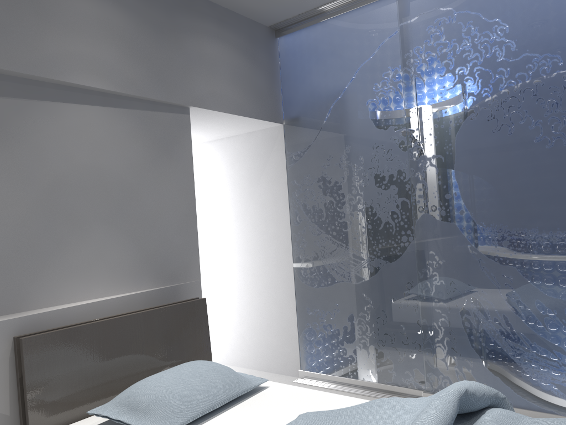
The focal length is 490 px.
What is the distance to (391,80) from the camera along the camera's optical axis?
3.27m

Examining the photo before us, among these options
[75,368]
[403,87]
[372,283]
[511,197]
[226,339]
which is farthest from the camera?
[226,339]

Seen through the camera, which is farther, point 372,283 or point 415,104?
point 372,283

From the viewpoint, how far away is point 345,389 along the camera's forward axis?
11.5 ft

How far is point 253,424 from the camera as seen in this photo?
77.7 inches

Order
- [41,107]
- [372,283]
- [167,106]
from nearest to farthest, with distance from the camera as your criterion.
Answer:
[41,107]
[167,106]
[372,283]

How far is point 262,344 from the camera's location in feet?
13.4

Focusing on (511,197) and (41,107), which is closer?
(41,107)

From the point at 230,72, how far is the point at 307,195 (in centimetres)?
105

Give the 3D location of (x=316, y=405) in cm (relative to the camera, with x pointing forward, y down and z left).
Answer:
(213, 84, -15)

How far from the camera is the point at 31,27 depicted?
91.1 inches

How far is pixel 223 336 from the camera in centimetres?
437

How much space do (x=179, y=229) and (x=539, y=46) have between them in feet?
7.54

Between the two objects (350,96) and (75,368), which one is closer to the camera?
(75,368)

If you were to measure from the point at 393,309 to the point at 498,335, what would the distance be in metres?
0.68

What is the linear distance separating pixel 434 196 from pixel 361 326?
1.06 metres

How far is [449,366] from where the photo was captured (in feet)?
10.0

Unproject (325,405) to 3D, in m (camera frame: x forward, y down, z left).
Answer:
(2.12, 0.84, -0.19)

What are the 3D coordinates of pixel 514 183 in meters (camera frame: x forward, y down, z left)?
(2.79, -0.17, -1.32)

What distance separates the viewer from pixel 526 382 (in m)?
2.78

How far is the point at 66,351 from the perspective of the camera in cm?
218

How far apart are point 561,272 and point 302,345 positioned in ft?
6.25

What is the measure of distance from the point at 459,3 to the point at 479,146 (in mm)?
877
